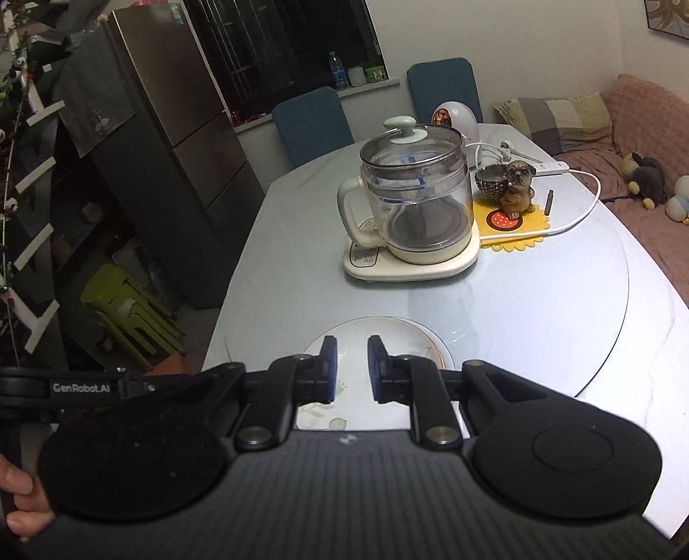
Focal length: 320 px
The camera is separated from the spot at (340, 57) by 1.45 m.
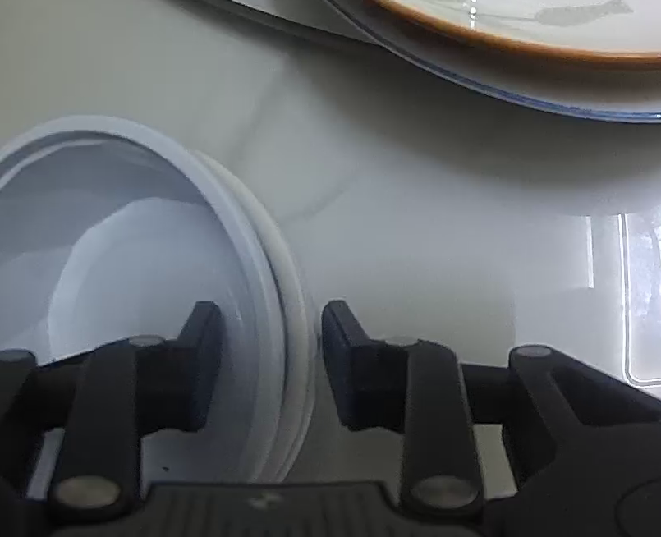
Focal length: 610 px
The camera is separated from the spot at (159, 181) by 0.16 m.
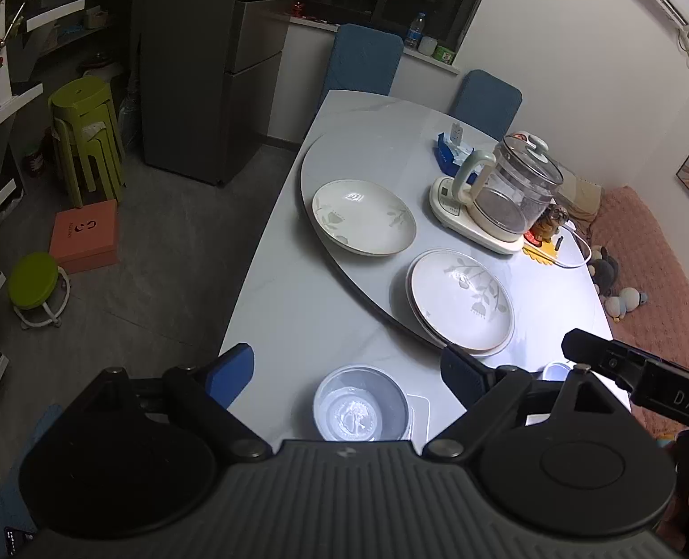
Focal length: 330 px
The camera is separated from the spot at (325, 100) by 0.95 m.
